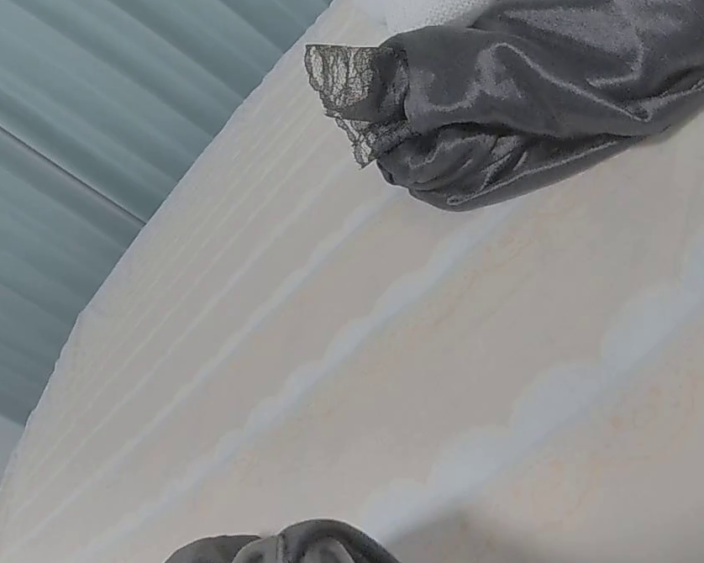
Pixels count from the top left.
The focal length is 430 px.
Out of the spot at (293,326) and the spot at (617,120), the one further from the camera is the spot at (293,326).
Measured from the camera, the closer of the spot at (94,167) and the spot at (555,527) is the spot at (555,527).
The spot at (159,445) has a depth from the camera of 26.4 cm.
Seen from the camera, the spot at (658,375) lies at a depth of 9.3 cm.
